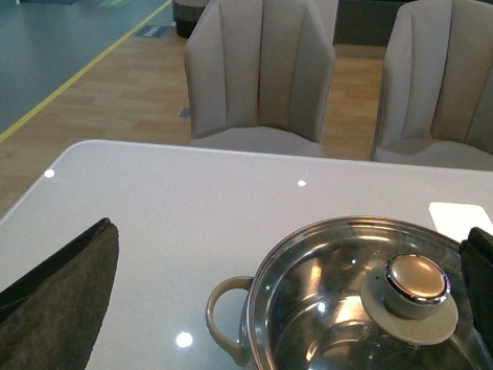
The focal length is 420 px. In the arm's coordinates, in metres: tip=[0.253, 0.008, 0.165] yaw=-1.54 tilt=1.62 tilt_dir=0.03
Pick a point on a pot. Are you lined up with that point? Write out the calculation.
Pot: at (309, 337)
Going straight down, the gripper lands: below the image
Gap right in the image ≈ 0.058 m
Gap up in the image ≈ 0.193 m
Image right, in the arm's axes = (cos(yaw), sin(yaw)) = (cos(-1.54), sin(-1.54)) = (0.031, -1.000)
Image up, in the arm's axes = (-sin(yaw), cos(yaw)) = (1.000, 0.031)
Move = gap right × image right + gap up × image up = 0.058 × (0.031, -1.000) + 0.193 × (1.000, 0.031) = (0.195, -0.052) m
New position = tip + move = (0.253, 0.008) + (0.195, -0.052) = (0.448, -0.044) m
Distance to move = √(0.195² + (-0.052)²) = 0.202 m
Lined up (within 0.02 m)? 0.202 ≥ 0.02, so no
